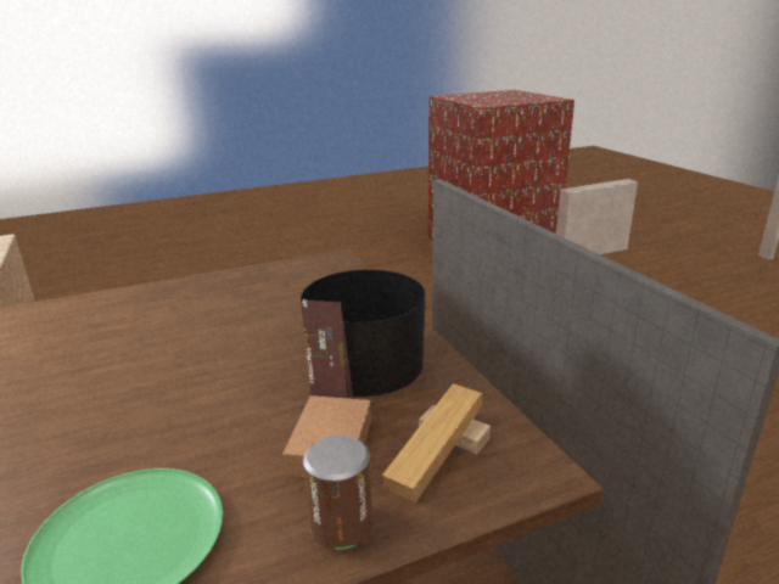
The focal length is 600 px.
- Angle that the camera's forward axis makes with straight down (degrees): 65
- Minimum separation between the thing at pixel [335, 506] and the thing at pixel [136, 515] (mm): 104
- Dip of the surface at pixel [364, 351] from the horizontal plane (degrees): 88
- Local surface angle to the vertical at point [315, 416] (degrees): 90
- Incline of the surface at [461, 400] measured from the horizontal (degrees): 10
